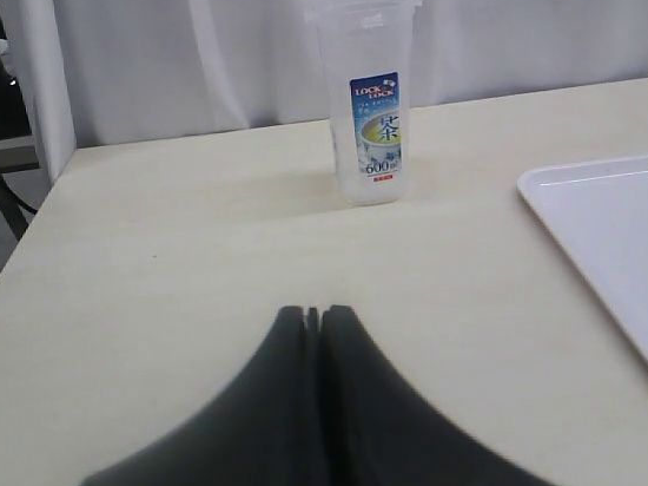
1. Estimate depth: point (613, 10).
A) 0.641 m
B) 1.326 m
A)
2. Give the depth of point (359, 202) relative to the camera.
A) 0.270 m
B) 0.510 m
B)
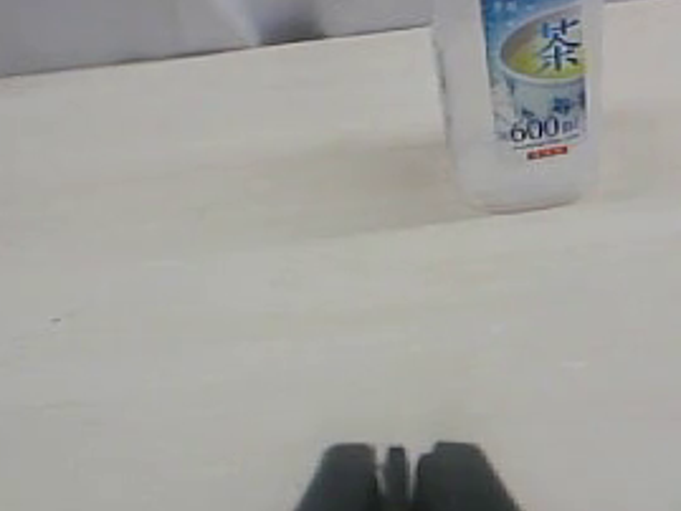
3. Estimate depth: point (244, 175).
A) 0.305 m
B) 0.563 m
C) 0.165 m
B)
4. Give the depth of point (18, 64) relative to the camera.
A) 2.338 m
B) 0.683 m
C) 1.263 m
B)
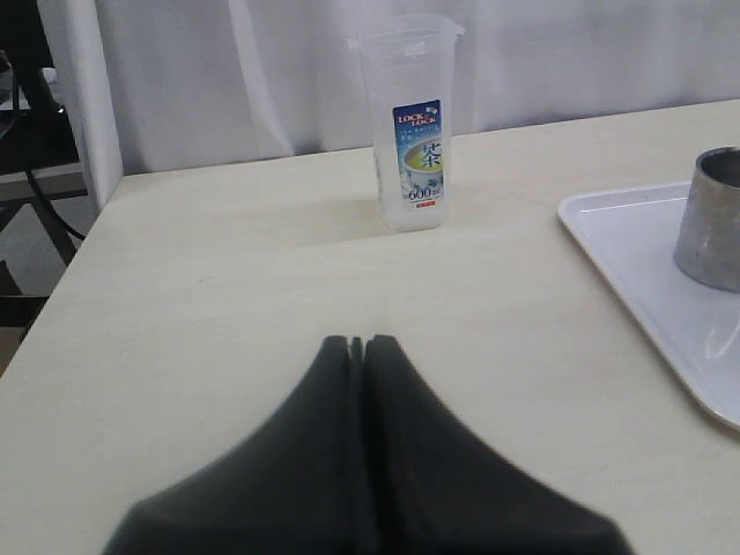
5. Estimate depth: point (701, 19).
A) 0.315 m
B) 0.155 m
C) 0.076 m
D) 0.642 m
D)
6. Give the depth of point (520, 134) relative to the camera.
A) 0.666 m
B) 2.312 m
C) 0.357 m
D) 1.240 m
A)
